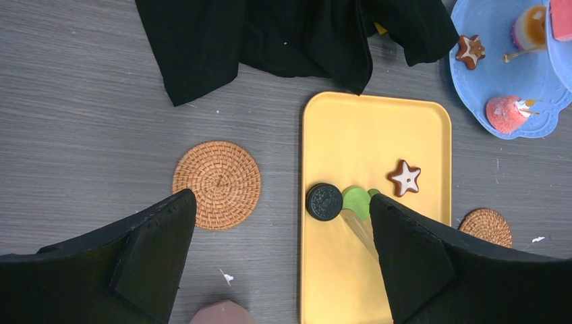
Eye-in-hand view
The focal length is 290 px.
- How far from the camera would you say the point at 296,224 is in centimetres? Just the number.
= 35.3
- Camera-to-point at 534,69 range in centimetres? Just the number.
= 46.1
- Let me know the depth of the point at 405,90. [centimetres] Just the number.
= 39.9
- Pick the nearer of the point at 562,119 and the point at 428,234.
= point at 428,234
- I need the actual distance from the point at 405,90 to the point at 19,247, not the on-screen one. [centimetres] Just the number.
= 47.2
